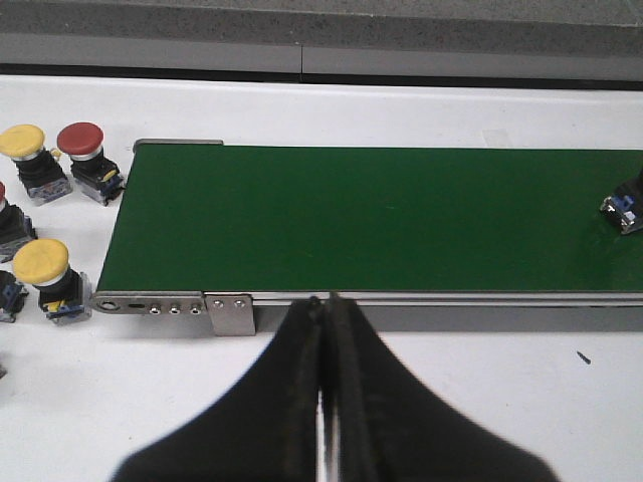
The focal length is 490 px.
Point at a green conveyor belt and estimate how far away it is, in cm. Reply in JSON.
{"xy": [382, 215], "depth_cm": 40.5}
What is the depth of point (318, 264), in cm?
37.3
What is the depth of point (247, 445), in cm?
6.3
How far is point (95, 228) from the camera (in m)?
0.47
